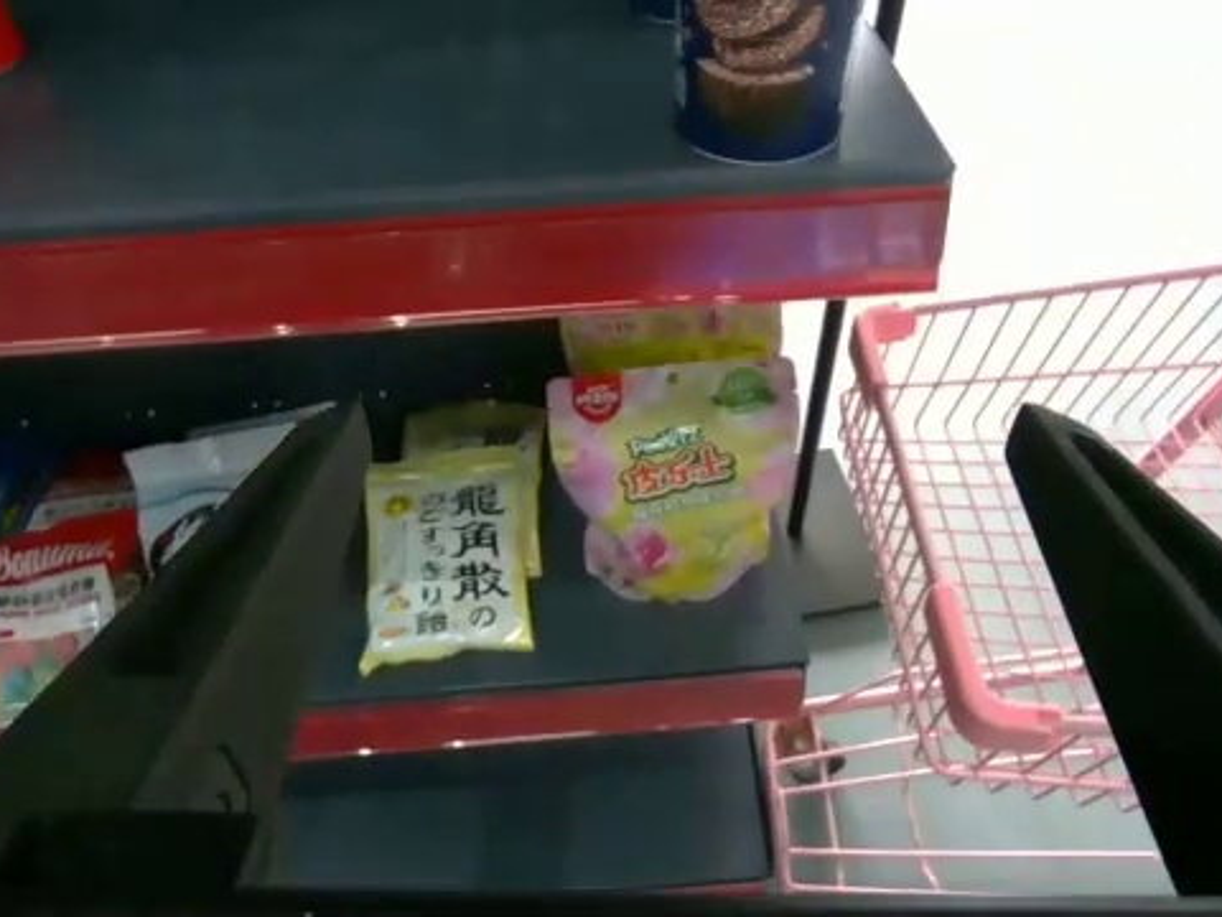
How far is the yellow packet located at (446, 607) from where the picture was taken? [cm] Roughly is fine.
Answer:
66
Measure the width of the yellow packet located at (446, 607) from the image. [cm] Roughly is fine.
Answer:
12
